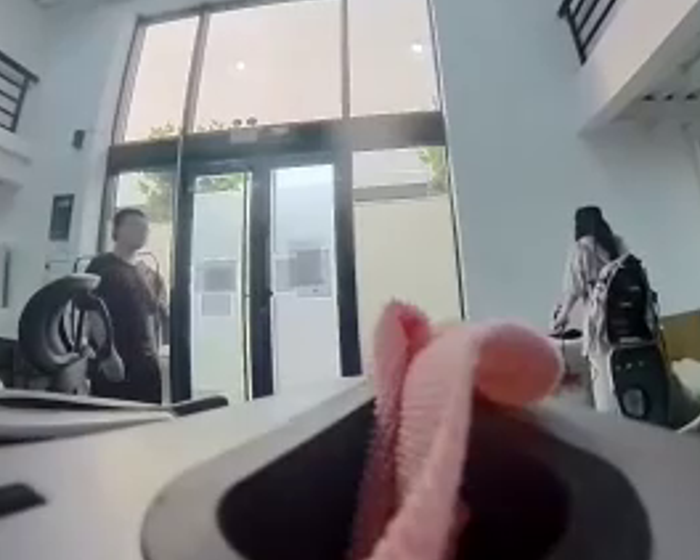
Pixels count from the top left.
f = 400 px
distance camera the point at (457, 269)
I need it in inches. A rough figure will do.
131
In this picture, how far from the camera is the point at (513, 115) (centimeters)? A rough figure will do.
307
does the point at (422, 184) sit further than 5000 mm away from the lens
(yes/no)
No.
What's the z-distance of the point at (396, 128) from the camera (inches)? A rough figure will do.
137
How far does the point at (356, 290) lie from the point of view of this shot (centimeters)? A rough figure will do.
350
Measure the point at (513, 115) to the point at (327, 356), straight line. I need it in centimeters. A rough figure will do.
264
